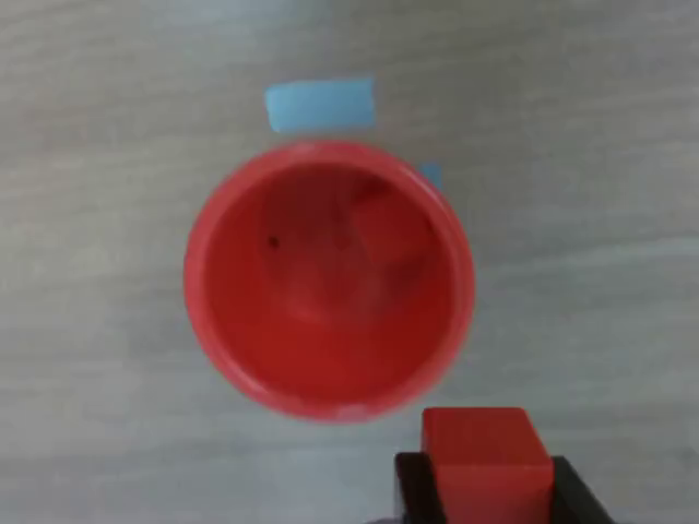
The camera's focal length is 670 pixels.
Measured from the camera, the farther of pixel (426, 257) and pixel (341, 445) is pixel (341, 445).
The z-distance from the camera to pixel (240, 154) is 0.281 meters.
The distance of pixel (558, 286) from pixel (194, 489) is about 0.200 meters.
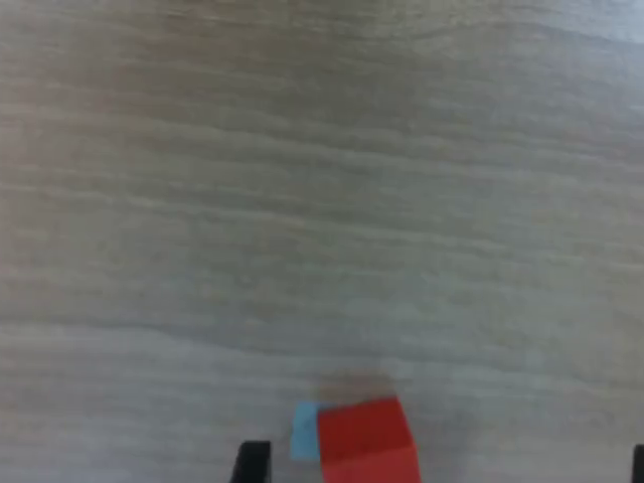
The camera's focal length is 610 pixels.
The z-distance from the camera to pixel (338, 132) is 0.168 meters.
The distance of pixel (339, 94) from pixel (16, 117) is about 0.085 meters.
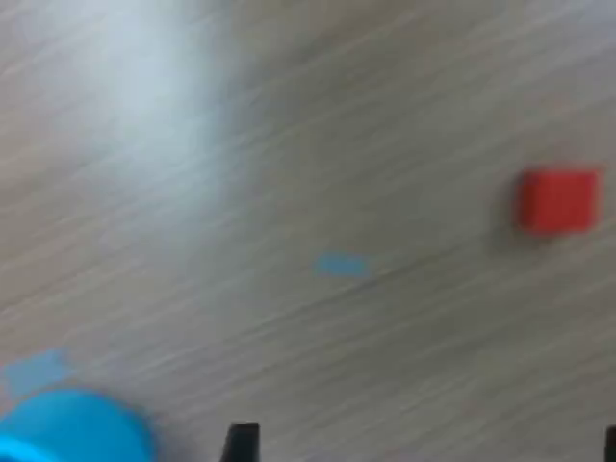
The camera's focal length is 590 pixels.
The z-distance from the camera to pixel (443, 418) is 0.290 meters.
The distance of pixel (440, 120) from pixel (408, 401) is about 0.136 meters.
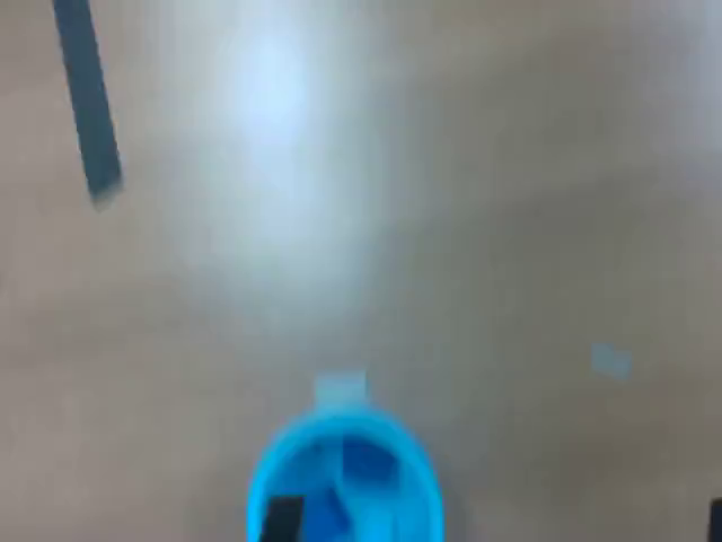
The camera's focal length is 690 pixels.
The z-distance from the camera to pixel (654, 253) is 0.410 meters.
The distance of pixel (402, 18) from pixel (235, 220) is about 0.162 meters.
